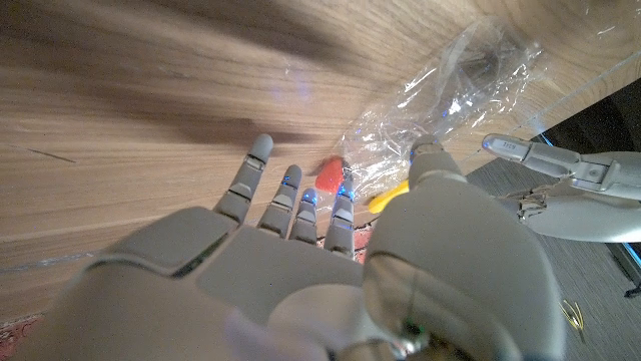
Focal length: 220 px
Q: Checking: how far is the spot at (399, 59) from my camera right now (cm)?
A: 17.4
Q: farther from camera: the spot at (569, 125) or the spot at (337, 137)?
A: spot at (569, 125)
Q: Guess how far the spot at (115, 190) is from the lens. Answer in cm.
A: 18.5
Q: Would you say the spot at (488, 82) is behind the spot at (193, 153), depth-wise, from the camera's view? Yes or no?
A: Yes.
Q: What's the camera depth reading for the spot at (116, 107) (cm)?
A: 12.6
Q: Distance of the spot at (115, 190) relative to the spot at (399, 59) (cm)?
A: 25.1
